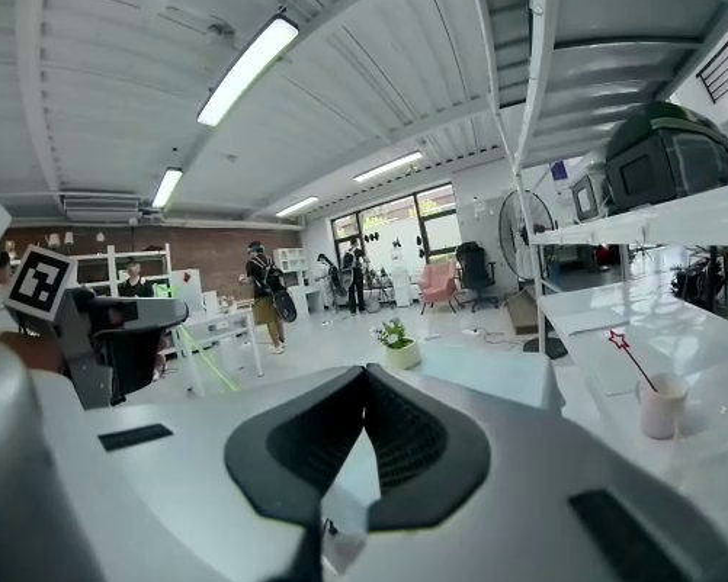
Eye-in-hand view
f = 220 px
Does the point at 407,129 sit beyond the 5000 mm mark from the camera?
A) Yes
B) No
B)
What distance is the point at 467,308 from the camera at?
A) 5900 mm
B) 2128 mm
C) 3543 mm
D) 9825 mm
C)
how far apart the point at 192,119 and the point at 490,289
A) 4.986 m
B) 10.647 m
A)
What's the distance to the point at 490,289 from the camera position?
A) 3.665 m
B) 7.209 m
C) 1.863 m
A)
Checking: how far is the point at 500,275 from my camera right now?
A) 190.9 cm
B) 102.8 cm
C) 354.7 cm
C)
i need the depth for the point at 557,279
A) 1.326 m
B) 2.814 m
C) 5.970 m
B)
